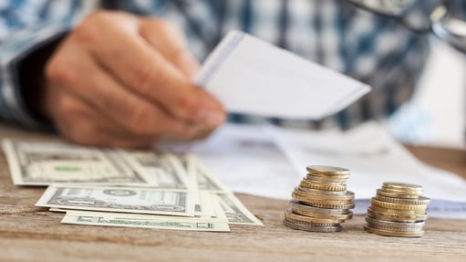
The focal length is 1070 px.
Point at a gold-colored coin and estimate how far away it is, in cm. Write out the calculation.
Position in the image: (394, 233)
Opposite edges: (365, 229), (424, 234)
Span in pixels = sqrt((424 - 365)^2 + (234 - 229)^2) = 59 px
Real span ≈ 2.6 cm
Depth = focal length * real span / span in pixels = 1070 * 2.6 / 59 = 47.2 cm
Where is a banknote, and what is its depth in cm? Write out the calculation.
Position in the image: (143, 222)
Opposite edges: (65, 216), (229, 227)
Span in pixels = sqrt((229 - 65)^2 + (227 - 216)^2) = 164 px
Real span ≈ 6.8 cm
Depth = focal length * real span / span in pixels = 1070 * 6.8 / 164 = 44.4 cm
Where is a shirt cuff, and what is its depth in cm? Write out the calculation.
Position in the image: (9, 73)
Opposite edges: (0, 116), (32, 28)
Span in pixels = sqrt((32 - 0)^2 + (116 - 28)^2) = 94 px
Real span ≈ 6.3 cm
Depth = focal length * real span / span in pixels = 1070 * 6.3 / 94 = 71.7 cm
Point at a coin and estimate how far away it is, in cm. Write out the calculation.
Position in the image: (313, 227)
Opposite edges: (283, 224), (342, 229)
Span in pixels = sqrt((342 - 283)^2 + (229 - 224)^2) = 59 px
Real span ≈ 2.6 cm
Depth = focal length * real span / span in pixels = 1070 * 2.6 / 59 = 47.2 cm
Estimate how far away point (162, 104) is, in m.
0.615
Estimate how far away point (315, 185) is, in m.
0.467
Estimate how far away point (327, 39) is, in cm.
95.1
